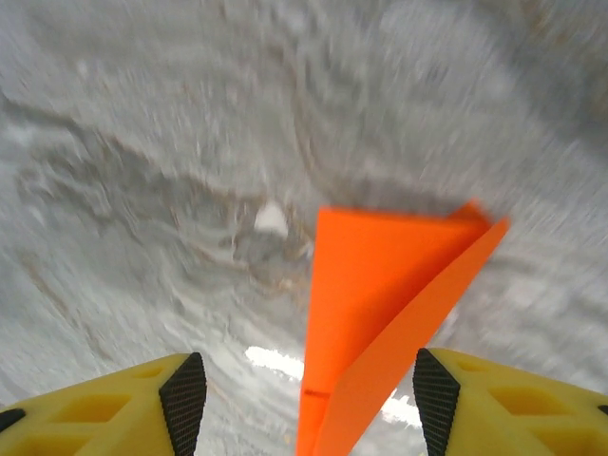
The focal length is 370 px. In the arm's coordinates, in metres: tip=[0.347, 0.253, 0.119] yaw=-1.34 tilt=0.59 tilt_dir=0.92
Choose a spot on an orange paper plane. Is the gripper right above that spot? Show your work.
Orange paper plane: pixel (391, 275)
Where the gripper would land: (382, 301)
Error right in the picture ≈ 0.005 m
Error up in the picture ≈ 0.013 m
Picture right, in the arm's axes = (cos(yaw), sin(yaw)) = (cos(-1.34), sin(-1.34)) = (0.229, -0.973)
Picture up, in the arm's axes = (-sin(yaw), cos(yaw)) = (0.973, 0.229)
Move = error right × picture right + error up × picture up = 0.005 × (0.229, -0.973) + 0.013 × (0.973, 0.229) = (0.014, -0.002) m
Goal = tip + move = (0.347, 0.253) + (0.014, -0.002) = (0.361, 0.251) m
Distance to move = √(0.014² + (-0.002)²) = 0.014 m
Lined up (within 0.02 m)? 0.014 < 0.02, so yes
